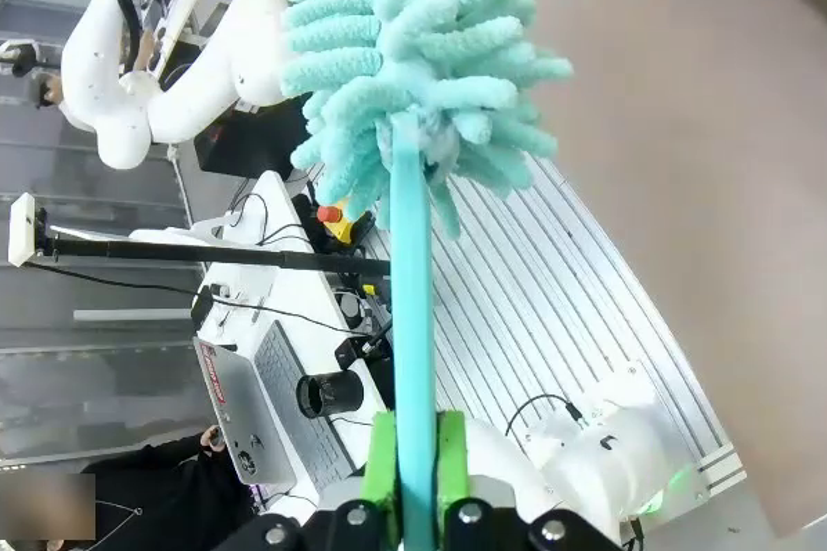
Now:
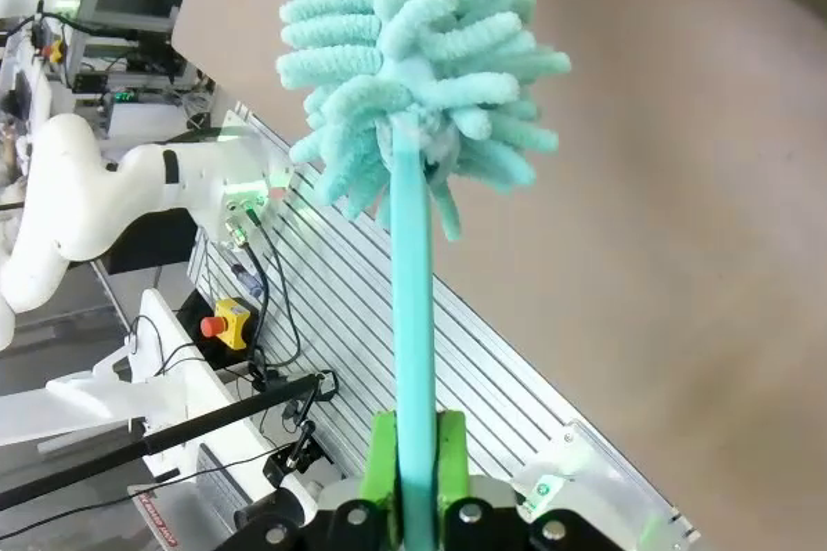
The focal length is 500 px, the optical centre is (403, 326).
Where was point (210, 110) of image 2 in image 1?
hidden
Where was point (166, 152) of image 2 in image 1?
hidden
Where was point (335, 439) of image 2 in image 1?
hidden
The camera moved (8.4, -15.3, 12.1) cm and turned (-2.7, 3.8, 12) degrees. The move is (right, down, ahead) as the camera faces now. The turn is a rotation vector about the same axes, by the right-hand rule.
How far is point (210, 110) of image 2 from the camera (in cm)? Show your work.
In image 1: hidden, so can't triangulate
Depth by eye ≈ 212.5 cm
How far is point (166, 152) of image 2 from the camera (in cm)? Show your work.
In image 1: hidden, so can't triangulate
Depth by eye ≈ 69.8 cm
